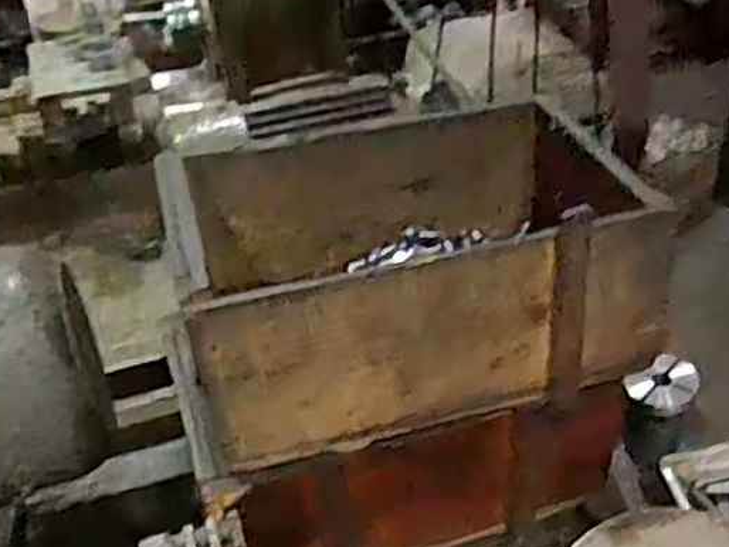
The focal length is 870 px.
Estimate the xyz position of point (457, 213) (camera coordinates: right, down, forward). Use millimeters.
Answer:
(91, -56, 844)

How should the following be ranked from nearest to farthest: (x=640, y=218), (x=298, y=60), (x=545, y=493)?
(x=640, y=218)
(x=545, y=493)
(x=298, y=60)

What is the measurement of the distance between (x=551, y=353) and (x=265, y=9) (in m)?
0.859

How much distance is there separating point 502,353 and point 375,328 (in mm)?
106

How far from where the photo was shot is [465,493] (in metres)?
0.736

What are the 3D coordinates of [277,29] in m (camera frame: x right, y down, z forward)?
(-0.121, -0.350, 1.344)

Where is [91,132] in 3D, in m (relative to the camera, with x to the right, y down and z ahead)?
(-0.349, -0.178, 1.215)

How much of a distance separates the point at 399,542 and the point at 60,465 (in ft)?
0.920

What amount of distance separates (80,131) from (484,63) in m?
1.590

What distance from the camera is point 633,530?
599 mm

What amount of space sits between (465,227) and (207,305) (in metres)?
0.339

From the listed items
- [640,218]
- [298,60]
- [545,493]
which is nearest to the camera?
[640,218]

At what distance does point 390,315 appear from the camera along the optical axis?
607mm

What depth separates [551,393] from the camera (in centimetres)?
68.2

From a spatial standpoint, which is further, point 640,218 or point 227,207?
point 227,207

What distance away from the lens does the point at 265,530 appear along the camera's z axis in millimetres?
709

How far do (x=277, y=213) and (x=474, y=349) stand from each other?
26.0 cm

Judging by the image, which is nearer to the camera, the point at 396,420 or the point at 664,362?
the point at 396,420

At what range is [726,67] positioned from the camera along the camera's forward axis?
249.4 centimetres

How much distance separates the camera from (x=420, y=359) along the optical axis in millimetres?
630

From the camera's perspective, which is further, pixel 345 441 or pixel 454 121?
pixel 454 121

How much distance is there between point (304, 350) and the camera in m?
0.607

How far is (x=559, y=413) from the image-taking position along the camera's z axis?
709 millimetres
